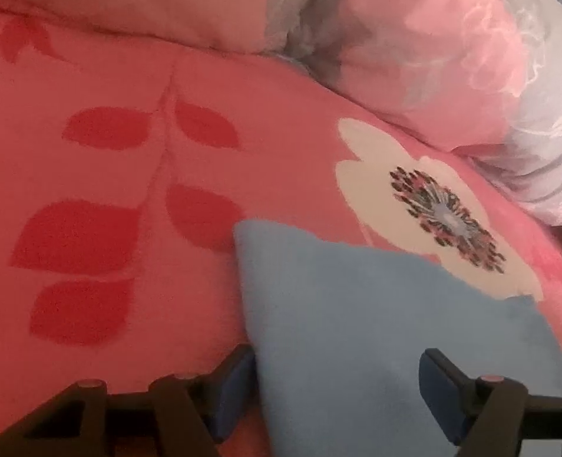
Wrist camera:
- Depth-wise, which is further back, pixel 63,146 or pixel 34,244?
- pixel 63,146
- the pink flowered bed cover at pixel 39,158 further than 30 centimetres from cam
True or false?
- false
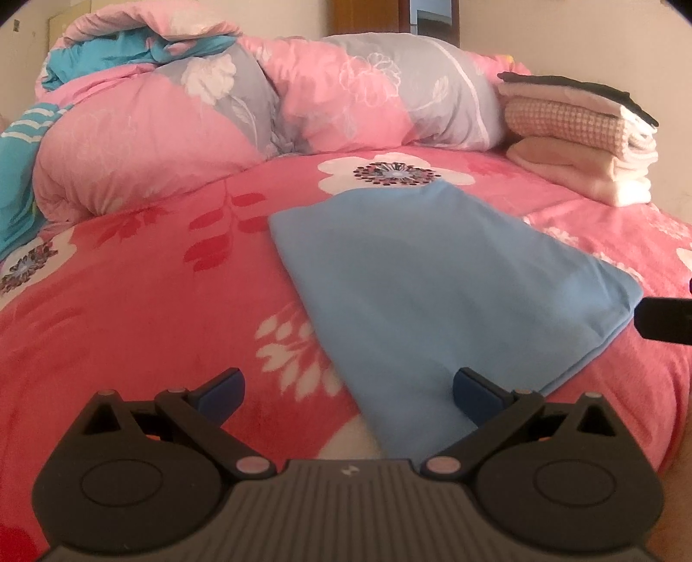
- Depth-wise, which is further back, the pink bedspread at pixel 130,303 or pixel 437,225?
- pixel 437,225
- the blue garment at pixel 441,285 further than 40 centimetres from cam
True or false?
- false
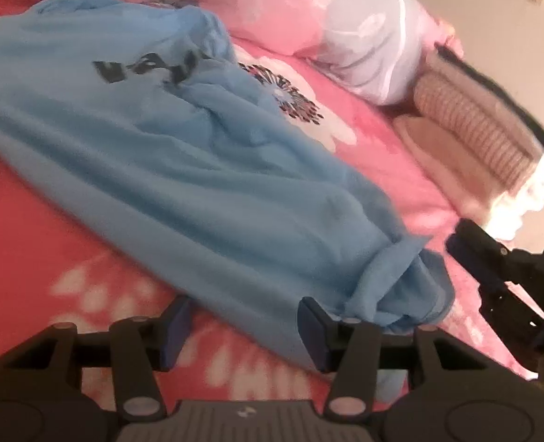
- Depth-wise, which is further back, pixel 196,153 or pixel 470,73?
- pixel 470,73
- the light blue T-shirt at pixel 158,147 further than 10 centimetres from cam
True or false?
- true
